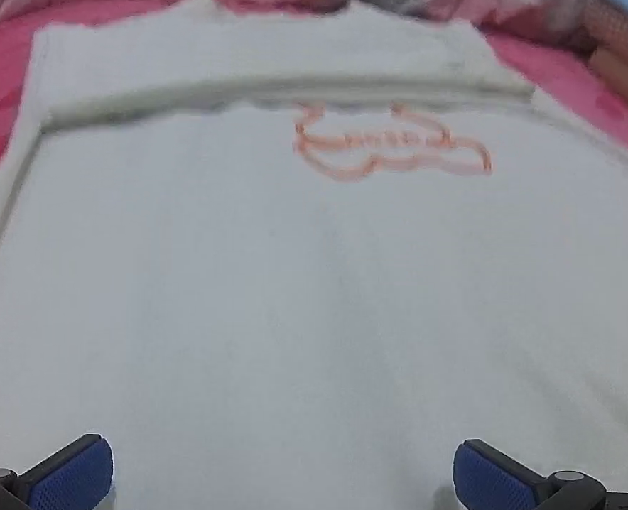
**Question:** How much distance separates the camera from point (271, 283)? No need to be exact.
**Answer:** 23 cm

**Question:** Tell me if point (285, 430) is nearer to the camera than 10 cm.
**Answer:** no

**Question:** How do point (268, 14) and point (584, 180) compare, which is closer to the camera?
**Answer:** point (584, 180)

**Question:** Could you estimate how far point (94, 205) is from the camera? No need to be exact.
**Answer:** 26 cm

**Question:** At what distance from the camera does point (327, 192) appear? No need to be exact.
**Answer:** 29 cm

